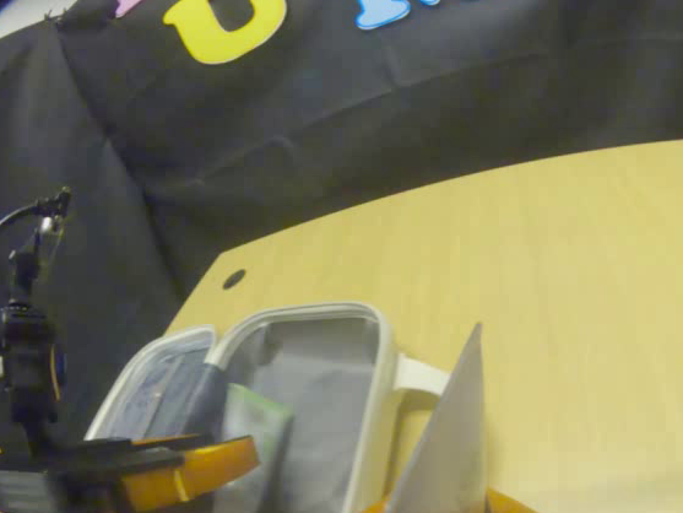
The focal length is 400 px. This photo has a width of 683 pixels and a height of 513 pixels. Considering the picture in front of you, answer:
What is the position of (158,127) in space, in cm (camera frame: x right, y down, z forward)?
(-49.0, -39.2, 88.0)

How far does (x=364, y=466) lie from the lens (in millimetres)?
208

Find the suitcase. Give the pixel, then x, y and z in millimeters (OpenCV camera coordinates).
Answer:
[378, 389], at (23, 105, 258)

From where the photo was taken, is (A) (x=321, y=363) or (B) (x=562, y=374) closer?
(B) (x=562, y=374)

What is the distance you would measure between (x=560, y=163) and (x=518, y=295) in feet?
1.134

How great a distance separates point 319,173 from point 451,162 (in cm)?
27.7

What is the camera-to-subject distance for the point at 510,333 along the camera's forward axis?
1.033 ft

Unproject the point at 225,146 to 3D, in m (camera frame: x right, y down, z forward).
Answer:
(-0.282, -0.295, 0.857)

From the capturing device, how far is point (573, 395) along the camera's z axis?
0.232 meters

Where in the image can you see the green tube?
[243, 505]

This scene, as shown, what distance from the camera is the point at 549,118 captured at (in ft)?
1.939

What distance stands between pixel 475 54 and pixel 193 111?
0.623m

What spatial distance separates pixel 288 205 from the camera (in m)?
0.897

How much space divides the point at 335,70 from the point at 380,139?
187 millimetres

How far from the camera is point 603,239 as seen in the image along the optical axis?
35.4 cm

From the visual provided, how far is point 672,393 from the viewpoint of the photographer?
7.31 inches

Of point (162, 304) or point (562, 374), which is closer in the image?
point (562, 374)

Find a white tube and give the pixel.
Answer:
(448, 463)

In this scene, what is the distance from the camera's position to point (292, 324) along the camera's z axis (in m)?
0.394

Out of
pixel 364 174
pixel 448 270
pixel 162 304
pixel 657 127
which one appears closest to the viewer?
pixel 448 270
